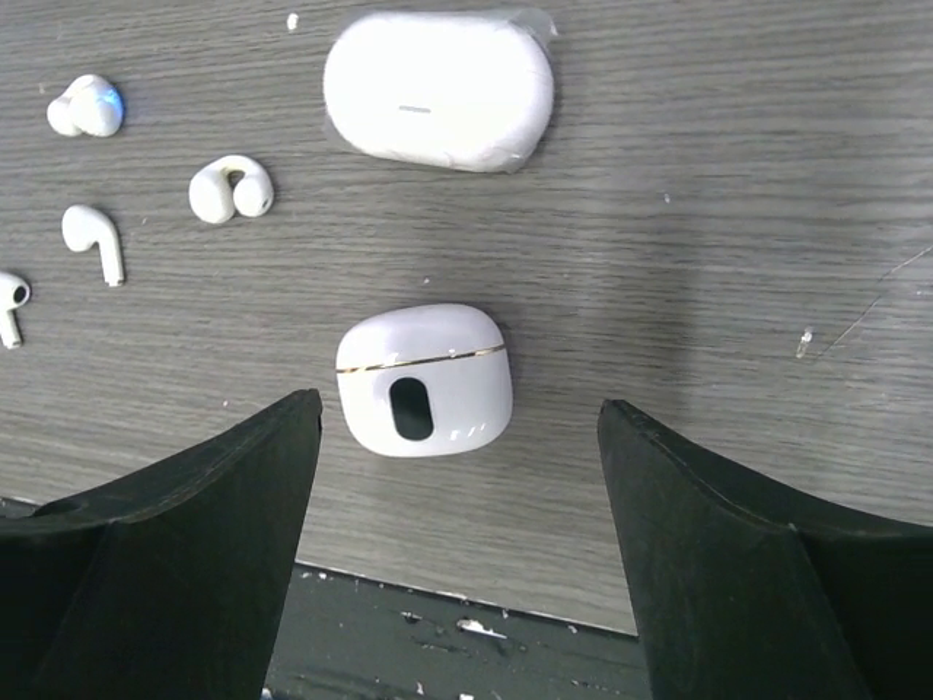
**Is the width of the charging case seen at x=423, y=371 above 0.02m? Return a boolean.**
true

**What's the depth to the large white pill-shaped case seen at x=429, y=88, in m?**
0.151m

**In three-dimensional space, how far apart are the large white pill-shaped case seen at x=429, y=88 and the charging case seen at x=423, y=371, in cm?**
7.6cm

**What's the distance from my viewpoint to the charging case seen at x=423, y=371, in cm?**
16.2cm

